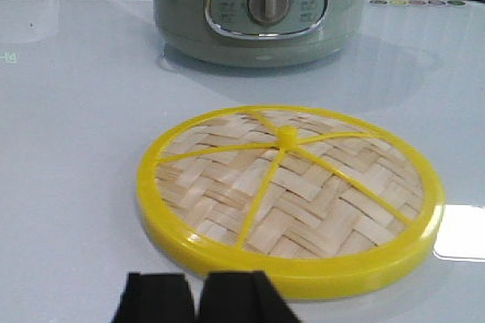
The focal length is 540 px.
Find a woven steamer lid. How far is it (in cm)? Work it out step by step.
Position in the image: (305, 195)
Edges: (143, 158), (434, 238)
Apparent size = √((434 - 143)² + (238 - 158)²) = 302 px
Real size ≈ 21.0 cm
Distance = focal length × real size / apparent size = 540 × 21.0 / 302 = 37.5 cm
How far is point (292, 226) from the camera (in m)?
0.34
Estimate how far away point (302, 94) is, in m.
0.56
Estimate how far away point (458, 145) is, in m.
0.47
